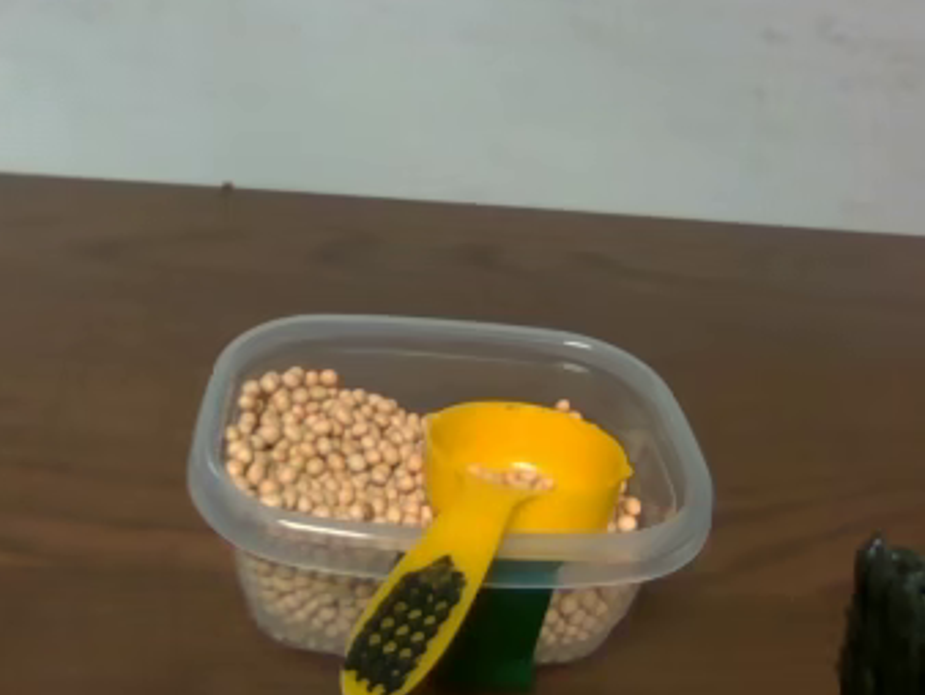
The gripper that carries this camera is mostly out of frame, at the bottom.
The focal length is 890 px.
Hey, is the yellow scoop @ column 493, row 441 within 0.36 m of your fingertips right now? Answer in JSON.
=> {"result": true}
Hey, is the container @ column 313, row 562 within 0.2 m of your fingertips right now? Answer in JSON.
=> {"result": true}
